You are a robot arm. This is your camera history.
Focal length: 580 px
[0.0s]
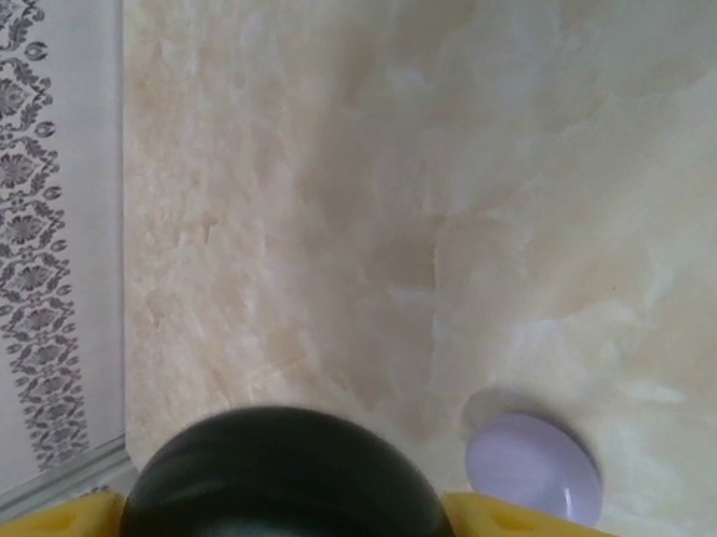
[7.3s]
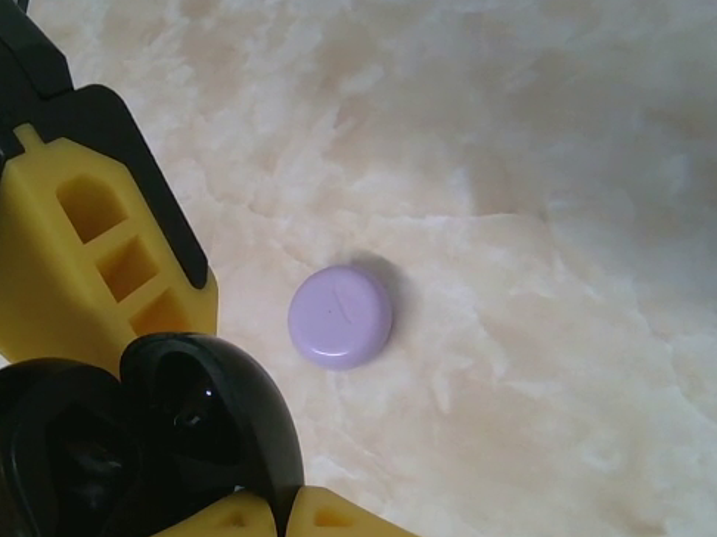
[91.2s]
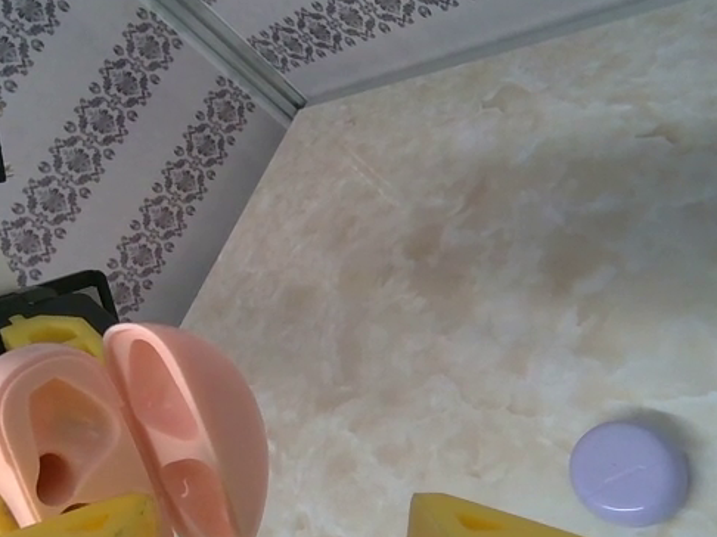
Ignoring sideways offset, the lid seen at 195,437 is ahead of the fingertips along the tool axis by 1.2 centimetres.
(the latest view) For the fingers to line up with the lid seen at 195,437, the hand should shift 1.5 centimetres left.
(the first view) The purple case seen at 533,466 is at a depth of 19.5 centimetres.
